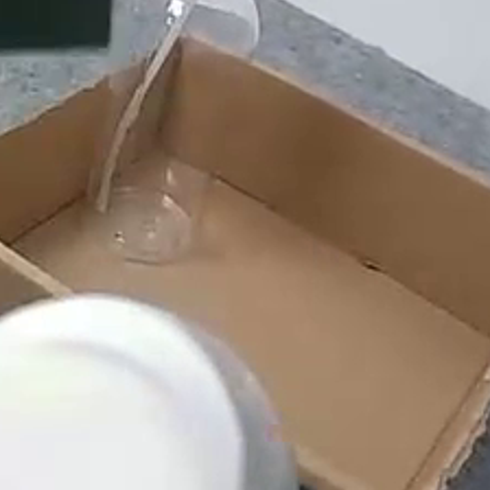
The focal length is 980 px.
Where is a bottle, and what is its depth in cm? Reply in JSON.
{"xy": [147, 193], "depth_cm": 36.0}
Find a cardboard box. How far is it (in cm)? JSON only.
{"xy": [379, 281], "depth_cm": 36.5}
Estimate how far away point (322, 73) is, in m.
0.47
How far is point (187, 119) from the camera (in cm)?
34.1
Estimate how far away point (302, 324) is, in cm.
33.9
